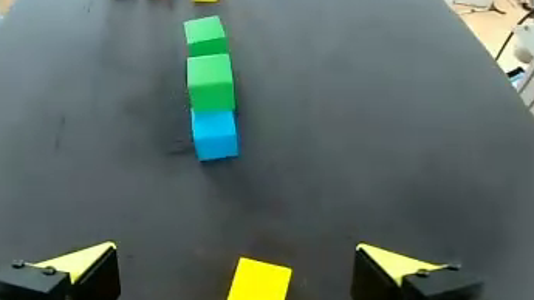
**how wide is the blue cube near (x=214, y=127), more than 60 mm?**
no

